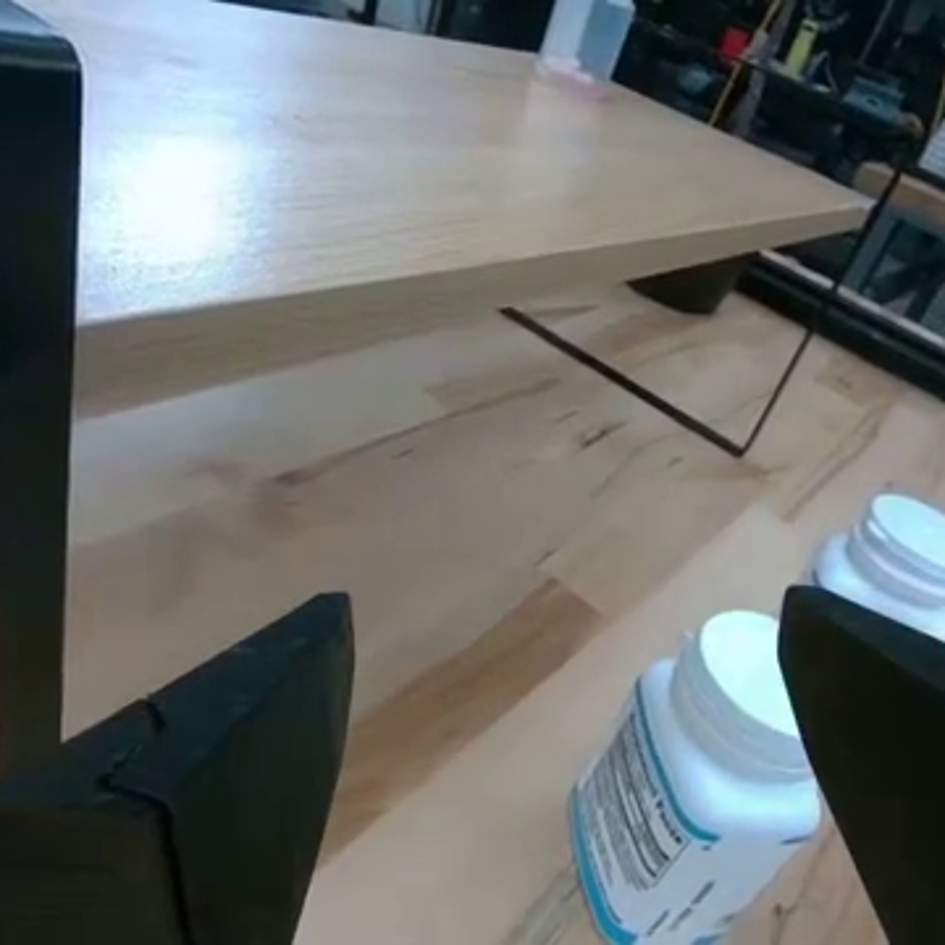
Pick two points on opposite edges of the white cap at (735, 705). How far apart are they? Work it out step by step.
True size ≈ 3.6 cm
Edge pixels: (716, 617), (750, 774)
Size in pixels = √((750 − 716)² + (774 − 617)²) = 161 px
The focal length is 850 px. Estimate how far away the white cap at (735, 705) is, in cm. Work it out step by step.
Distance from the camera = focal length × true size ÷ size in pixels = 850 × 3.6 ÷ 161 = 19.0 cm
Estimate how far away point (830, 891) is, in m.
0.26
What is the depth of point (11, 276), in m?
0.09
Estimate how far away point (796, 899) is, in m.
0.25
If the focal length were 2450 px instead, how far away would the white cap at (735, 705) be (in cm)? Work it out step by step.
Distance from the camera = focal length × true size ÷ size in pixels = 2450 × 3.6 ÷ 161 = 54.8 cm
